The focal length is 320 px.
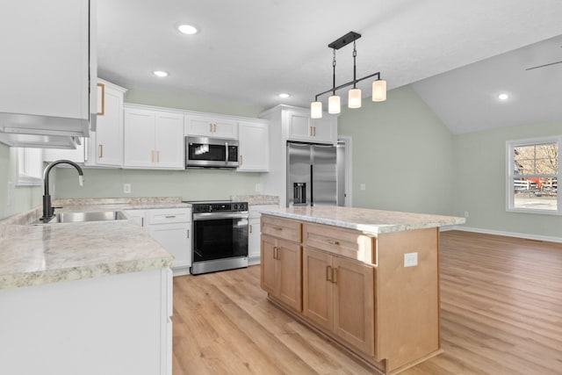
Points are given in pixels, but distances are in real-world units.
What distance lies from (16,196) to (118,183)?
2060 mm

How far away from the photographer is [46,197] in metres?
2.25

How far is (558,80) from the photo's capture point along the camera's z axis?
533 cm

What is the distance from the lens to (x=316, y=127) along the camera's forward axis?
4883mm

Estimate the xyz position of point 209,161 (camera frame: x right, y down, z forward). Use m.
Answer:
(-0.98, -0.36, 4.38)

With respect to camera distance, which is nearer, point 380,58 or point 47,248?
point 47,248

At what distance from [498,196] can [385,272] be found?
6429mm

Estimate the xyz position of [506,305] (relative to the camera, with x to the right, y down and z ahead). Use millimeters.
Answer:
(2047, 1070, 2914)

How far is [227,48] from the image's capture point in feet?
9.74

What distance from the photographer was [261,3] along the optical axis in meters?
2.25

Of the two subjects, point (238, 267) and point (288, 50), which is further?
point (238, 267)

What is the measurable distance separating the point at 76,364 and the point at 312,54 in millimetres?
2950

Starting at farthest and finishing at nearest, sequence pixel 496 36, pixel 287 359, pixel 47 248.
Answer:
pixel 496 36
pixel 287 359
pixel 47 248

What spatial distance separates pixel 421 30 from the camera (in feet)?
8.56

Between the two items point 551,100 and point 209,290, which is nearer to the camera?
point 209,290

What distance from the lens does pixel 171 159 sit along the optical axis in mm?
4176

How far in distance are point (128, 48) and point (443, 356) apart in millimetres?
3507

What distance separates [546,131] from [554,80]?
1193 mm

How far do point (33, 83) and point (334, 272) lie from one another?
1847 millimetres

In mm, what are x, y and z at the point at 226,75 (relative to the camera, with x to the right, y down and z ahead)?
(-630, -1281, 3682)

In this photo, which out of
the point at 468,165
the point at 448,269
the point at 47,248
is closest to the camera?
the point at 47,248

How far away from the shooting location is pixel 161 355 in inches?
41.3

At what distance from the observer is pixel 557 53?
486cm
